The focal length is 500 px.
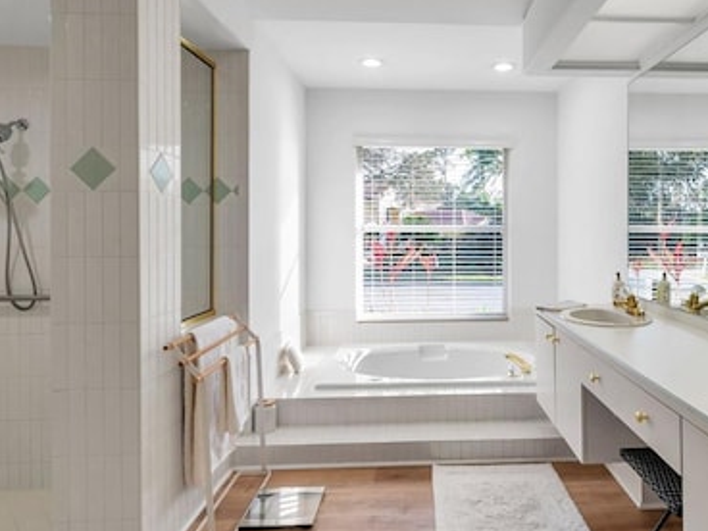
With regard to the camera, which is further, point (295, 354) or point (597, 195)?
point (295, 354)

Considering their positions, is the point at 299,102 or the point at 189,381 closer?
the point at 189,381

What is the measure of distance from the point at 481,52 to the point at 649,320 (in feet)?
6.22

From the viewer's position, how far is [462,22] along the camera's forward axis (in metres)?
2.51

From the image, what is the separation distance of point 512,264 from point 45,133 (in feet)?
10.2

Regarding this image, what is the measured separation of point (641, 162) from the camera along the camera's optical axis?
2371mm

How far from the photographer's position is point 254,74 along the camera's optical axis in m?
2.81

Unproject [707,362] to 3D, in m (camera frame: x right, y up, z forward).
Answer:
(1.10, -0.30, 1.41)

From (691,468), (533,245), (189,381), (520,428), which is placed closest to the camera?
(691,468)

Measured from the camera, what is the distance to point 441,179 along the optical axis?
4054 mm

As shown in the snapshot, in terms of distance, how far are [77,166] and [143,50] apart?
1.48 feet

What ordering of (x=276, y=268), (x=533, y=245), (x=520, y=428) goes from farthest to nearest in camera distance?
(x=533, y=245) > (x=276, y=268) > (x=520, y=428)

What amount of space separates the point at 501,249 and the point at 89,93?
3072 millimetres

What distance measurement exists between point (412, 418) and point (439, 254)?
1.54 metres

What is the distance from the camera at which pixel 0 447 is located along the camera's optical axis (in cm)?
287

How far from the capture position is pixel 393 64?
3.33 m

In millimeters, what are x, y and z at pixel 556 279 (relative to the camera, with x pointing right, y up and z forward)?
(1692, -119, 3943)

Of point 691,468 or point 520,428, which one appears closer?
point 691,468

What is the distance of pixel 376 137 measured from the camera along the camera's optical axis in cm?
399

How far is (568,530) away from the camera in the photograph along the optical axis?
206 centimetres

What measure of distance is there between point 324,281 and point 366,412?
1412 mm

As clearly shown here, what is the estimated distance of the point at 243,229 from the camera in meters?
2.79

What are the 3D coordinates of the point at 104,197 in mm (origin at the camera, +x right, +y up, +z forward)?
(-816, 241, 1878)
